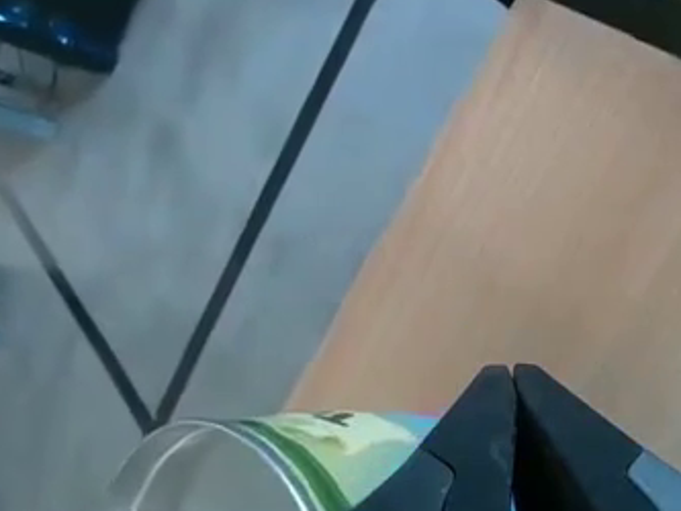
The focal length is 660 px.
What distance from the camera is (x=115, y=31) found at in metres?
2.516

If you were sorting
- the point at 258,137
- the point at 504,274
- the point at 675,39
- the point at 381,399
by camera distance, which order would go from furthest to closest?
the point at 258,137 > the point at 381,399 > the point at 504,274 > the point at 675,39

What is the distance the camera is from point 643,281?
156 millimetres

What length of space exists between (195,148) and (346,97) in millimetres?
630

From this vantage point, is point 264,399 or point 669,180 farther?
point 264,399

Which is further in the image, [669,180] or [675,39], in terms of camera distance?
[669,180]

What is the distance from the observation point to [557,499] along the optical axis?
0.236ft

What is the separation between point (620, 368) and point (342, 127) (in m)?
1.565

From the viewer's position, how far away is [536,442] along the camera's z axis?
8.0 centimetres

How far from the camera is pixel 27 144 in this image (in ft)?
9.747

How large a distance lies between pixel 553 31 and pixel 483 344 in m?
0.092

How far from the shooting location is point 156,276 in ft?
7.068

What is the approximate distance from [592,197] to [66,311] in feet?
8.443

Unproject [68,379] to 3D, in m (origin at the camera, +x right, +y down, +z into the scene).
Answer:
(-0.924, 0.431, 2.439)

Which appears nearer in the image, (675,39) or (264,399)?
(675,39)

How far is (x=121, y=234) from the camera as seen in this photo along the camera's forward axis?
2339 millimetres

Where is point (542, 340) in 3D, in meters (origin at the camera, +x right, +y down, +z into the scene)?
(0.055, 0.023, 0.173)

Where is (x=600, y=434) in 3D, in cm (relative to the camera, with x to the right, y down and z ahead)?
(3.1, 2.1, 7.4)

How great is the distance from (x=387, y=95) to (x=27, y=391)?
1.868 meters

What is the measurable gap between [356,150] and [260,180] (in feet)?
1.154

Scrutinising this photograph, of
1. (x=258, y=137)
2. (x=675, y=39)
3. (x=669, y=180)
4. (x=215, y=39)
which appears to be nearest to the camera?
(x=675, y=39)

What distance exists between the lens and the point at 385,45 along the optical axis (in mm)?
1620

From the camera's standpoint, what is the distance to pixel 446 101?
1456mm
